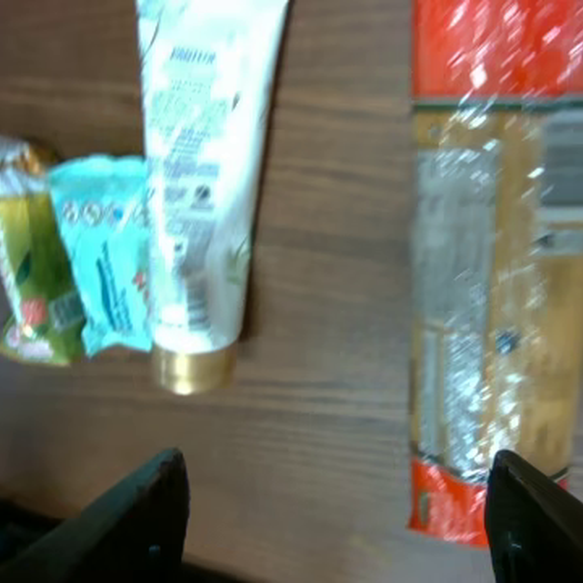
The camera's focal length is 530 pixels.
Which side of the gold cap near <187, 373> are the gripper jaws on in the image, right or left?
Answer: right
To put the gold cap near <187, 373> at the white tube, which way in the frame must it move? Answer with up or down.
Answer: up
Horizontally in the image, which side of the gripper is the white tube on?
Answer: left
